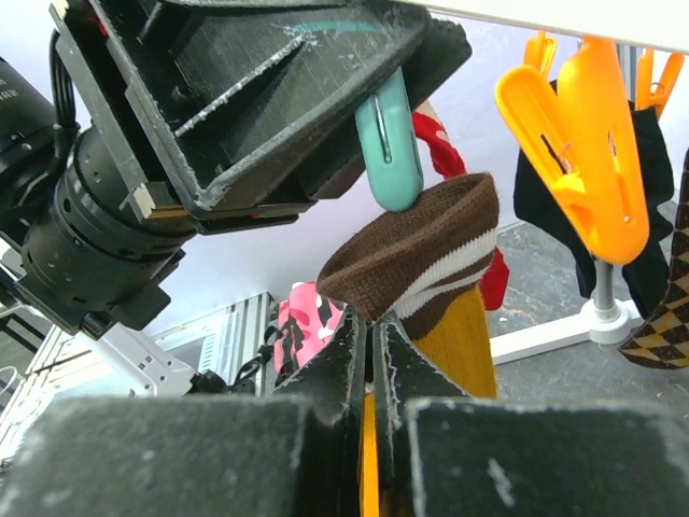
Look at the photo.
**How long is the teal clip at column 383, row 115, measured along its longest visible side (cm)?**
About 3.2 cm.

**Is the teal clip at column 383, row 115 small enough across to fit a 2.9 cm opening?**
Yep.

